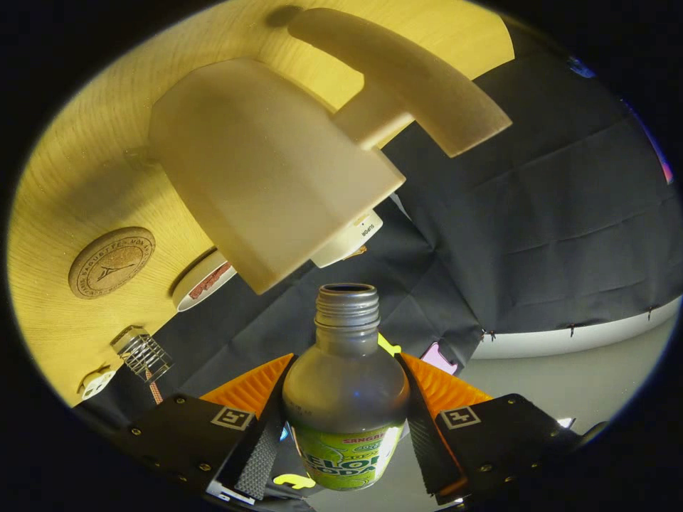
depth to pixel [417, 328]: 100.2 centimetres
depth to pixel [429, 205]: 108.9 centimetres
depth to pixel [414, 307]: 101.4 centimetres
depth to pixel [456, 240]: 112.8 centimetres
